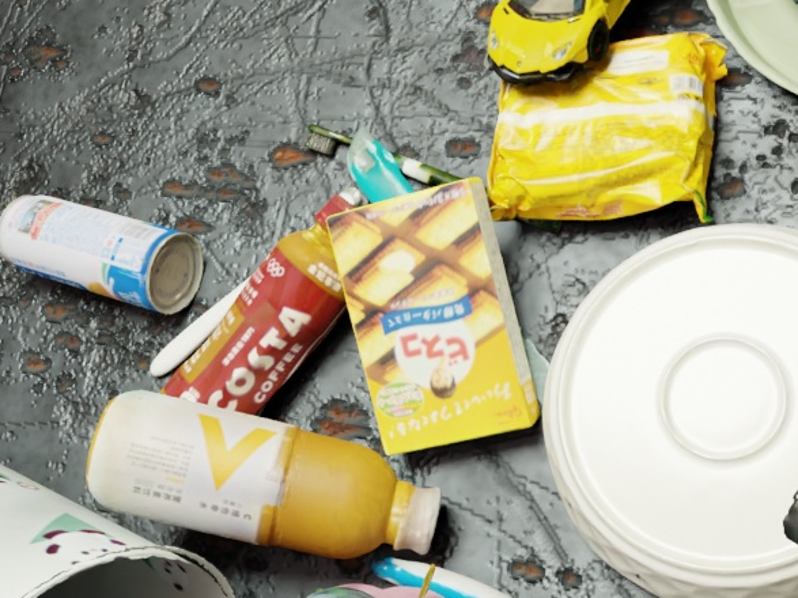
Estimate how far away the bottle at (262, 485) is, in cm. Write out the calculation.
Opposite edges: (89, 444), (436, 525)
Actual span across the view ~ 19.6 cm
Span in the image = sqrt((436 - 89)**2 + (525 - 444)**2) = 356 px
Focal length ~ 1250 px
Depth = focal length * actual span / span in the image = 1250 * 19.6 / 356 = 68.8 cm
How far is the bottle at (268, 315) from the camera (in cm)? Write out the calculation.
Opposite edges: (161, 387), (360, 201)
Actual span across the view ~ 16.2 cm
Span in the image = sqrt((360 - 161)**2 + (387 - 201)**2) = 272 px
Depth = focal length * actual span / span in the image = 1250 * 16.2 / 272 = 74.4 cm
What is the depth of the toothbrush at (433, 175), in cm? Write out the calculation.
Opposite edges: (313, 124), (538, 227)
Actual span across the view ~ 15.0 cm
Span in the image = sqrt((538 - 313)**2 + (227 - 124)**2) = 247 px
Depth = focal length * actual span / span in the image = 1250 * 15.0 / 247 = 75.9 cm
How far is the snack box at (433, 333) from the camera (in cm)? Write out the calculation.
Opposite edges: (403, 195), (464, 442)
Actual span across the view ~ 14.1 cm
Span in the image = sqrt((464 - 403)**2 + (442 - 195)**2) = 254 px
Depth = focal length * actual span / span in the image = 1250 * 14.1 / 254 = 69.4 cm
